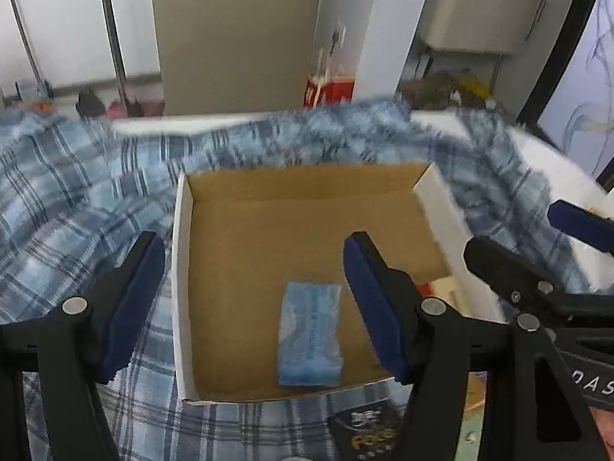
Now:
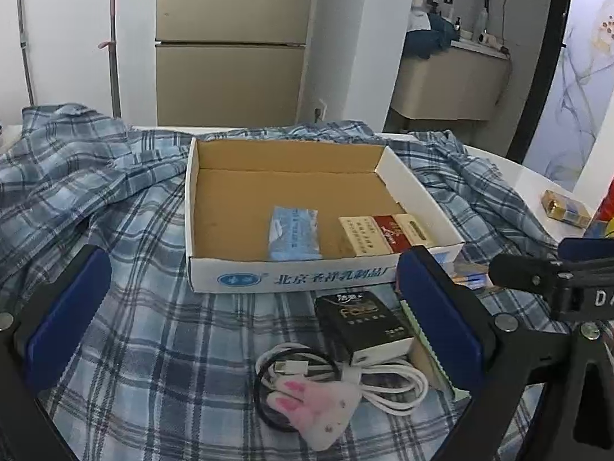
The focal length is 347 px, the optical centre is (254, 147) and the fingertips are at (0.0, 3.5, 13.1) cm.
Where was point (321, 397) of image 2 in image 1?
out of view
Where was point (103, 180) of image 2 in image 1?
[76, 238]
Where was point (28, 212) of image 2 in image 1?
out of view
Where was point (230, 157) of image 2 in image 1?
[230, 188]
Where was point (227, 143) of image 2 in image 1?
[225, 173]
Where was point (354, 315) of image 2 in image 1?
[366, 445]
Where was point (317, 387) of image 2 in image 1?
out of view
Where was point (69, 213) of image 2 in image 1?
[41, 309]
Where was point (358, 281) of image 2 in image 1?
[380, 386]
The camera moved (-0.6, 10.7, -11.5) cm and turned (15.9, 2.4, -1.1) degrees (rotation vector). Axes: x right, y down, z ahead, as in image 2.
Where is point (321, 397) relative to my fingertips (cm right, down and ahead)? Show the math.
Match in image 1: out of view, so can't triangulate
Depth ≈ 15.4 cm
Right of the camera ≈ 3.8 cm
Down from the camera ≈ 14.0 cm
From the fingertips = (right, down, depth) − fingertips = (3.8, 14.0, 15.4) − (0.0, 3.5, 13.1) = (3.8, 10.5, 2.3) cm
Between the fingers? no
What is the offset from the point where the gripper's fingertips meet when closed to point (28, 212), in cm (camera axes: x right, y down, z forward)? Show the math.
Match in image 1: out of view, so can't triangulate
Depth ≈ 26.1 cm
Right of the camera ≈ -20.4 cm
Down from the camera ≈ 5.9 cm
From the fingertips = (right, down, depth) − fingertips = (-20.4, 5.9, 26.1) − (0.0, 3.5, 13.1) = (-20.4, 2.4, 13.0) cm
Between the fingers? no
